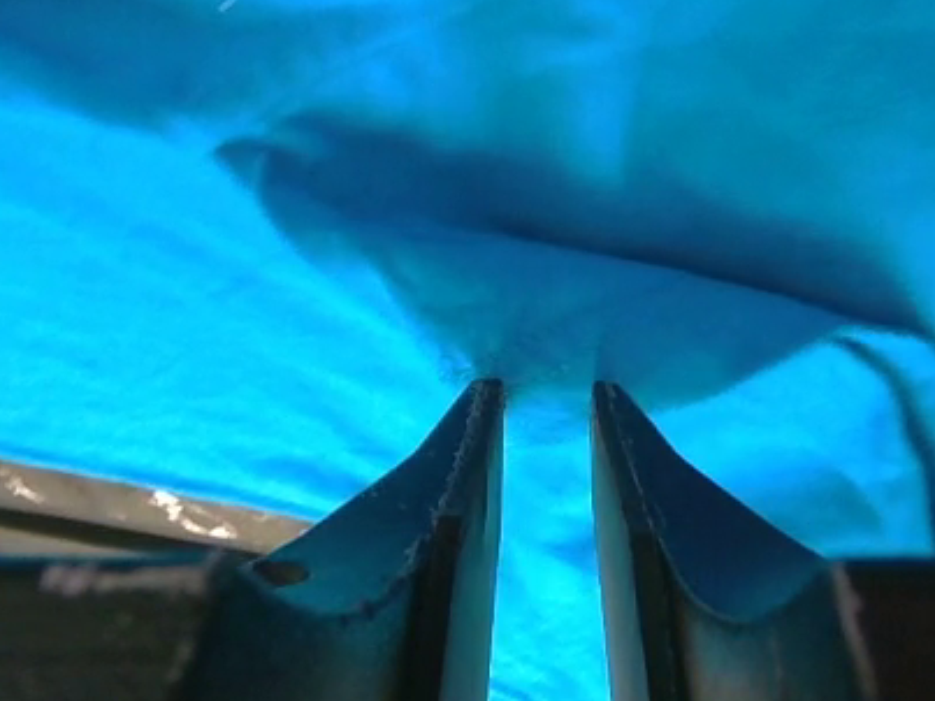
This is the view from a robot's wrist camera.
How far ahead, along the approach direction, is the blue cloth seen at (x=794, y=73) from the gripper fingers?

about 25 mm

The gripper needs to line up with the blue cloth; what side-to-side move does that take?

36 mm right

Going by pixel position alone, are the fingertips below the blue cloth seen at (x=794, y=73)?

yes

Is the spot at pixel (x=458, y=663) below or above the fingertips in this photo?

below

